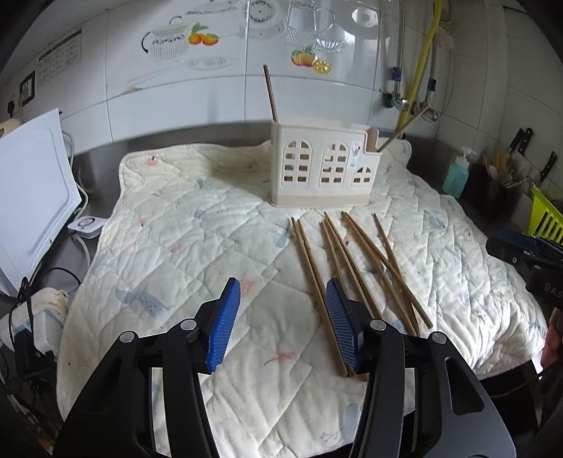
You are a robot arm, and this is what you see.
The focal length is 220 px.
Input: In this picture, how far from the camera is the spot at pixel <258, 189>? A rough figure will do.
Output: About 0.42 metres from the camera.
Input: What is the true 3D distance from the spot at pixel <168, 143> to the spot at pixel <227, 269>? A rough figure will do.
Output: They're about 0.33 metres apart.
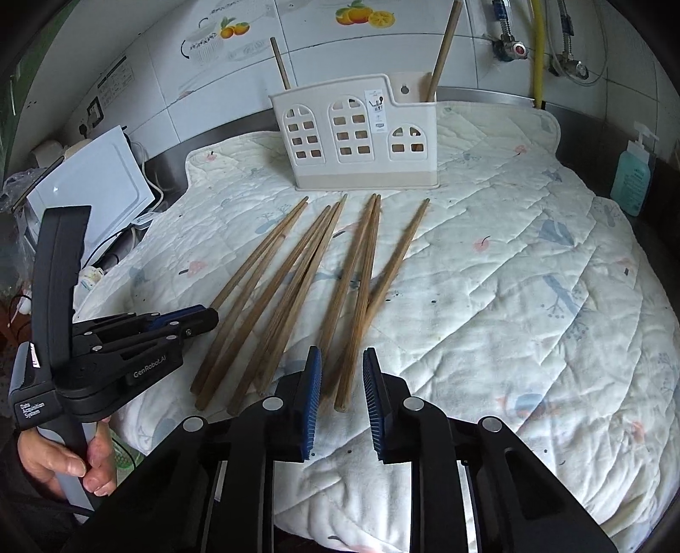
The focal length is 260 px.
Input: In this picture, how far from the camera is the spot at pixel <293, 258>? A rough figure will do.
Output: About 0.24 metres from the camera.
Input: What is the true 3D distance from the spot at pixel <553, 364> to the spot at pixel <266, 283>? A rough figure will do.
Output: They're about 0.23 metres apart.
